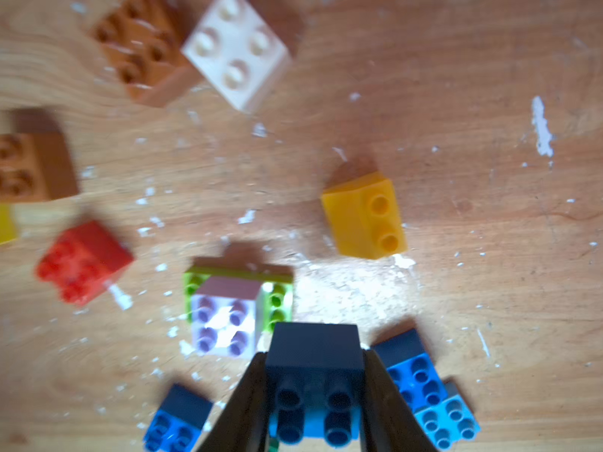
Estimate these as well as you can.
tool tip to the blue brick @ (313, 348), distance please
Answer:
0.020 meters
